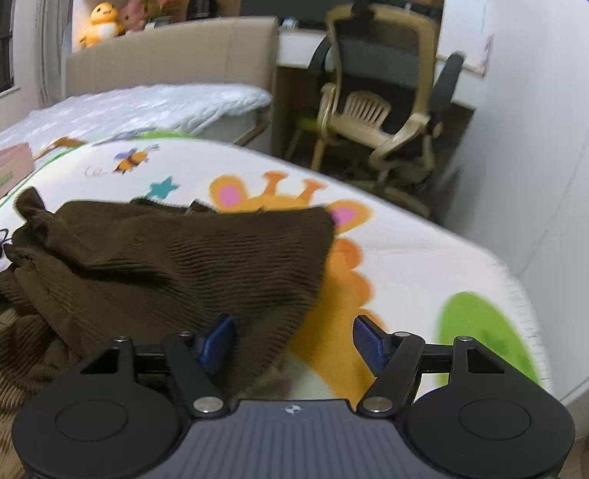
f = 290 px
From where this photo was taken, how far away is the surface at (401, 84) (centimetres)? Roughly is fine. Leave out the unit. 99
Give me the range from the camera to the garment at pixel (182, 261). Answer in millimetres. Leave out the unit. 159
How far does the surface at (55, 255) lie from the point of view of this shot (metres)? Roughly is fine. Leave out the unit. 0.16
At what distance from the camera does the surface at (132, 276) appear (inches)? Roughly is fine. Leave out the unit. 6
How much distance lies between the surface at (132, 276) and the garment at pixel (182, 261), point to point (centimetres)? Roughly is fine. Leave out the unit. 3
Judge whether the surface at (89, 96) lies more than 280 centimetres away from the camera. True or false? False
